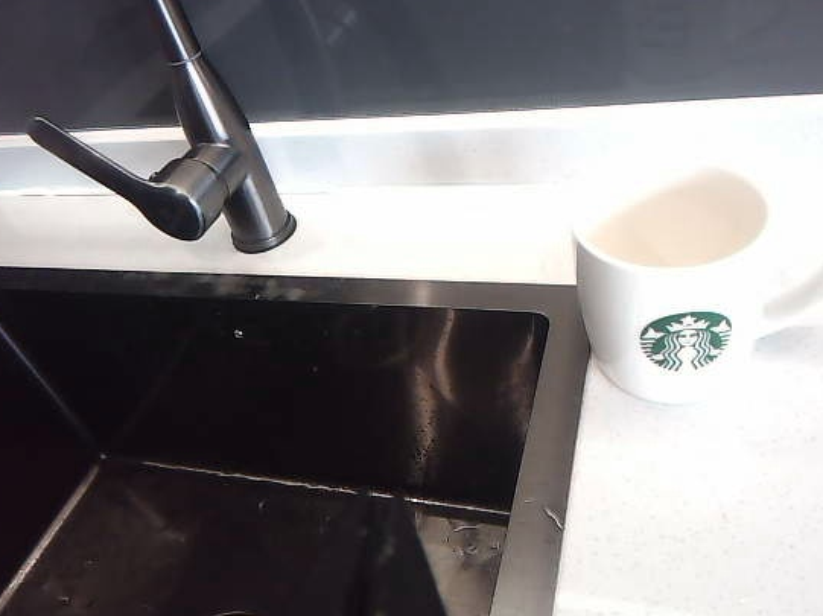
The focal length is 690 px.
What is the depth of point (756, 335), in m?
0.35
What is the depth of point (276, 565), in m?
0.53
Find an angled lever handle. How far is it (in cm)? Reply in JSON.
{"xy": [184, 196], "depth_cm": 41.7}
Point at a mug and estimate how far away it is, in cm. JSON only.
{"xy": [671, 336], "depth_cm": 30.2}
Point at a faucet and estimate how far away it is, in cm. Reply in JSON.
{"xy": [221, 177], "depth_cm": 44.6}
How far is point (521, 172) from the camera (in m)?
0.49
